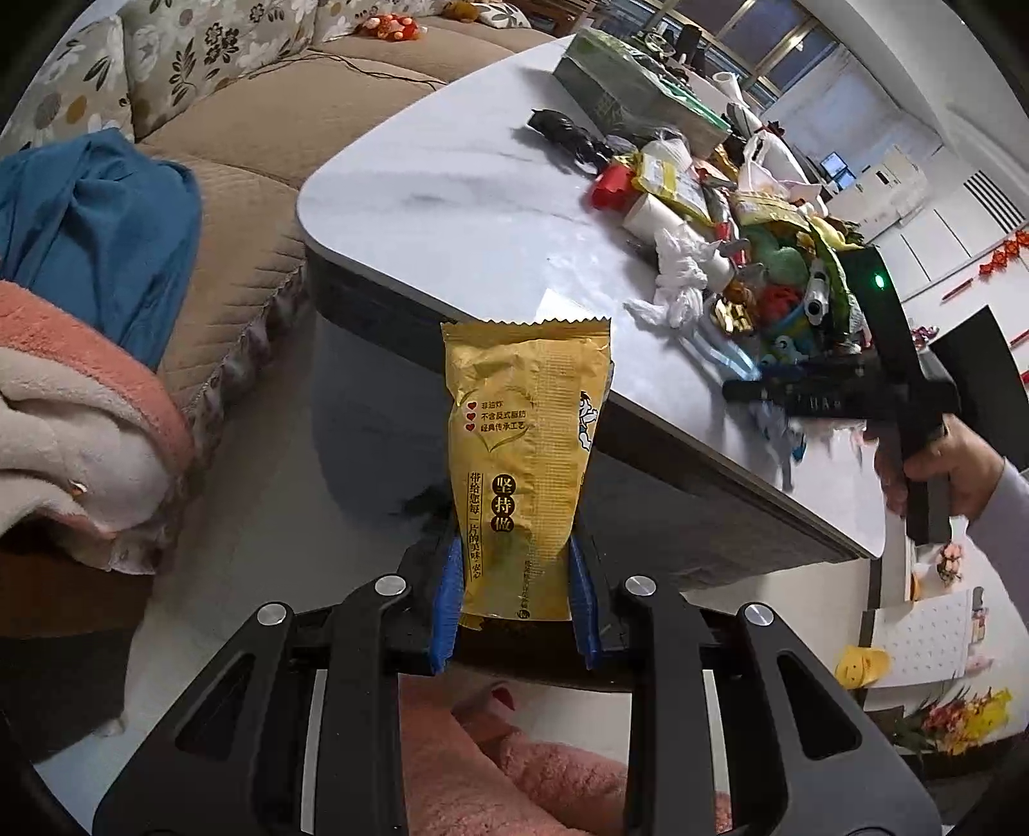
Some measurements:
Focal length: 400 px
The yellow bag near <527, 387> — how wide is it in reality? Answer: Something like 3.4 centimeters.
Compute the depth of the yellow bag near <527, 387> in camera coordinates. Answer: About 10.2 centimeters from the camera.
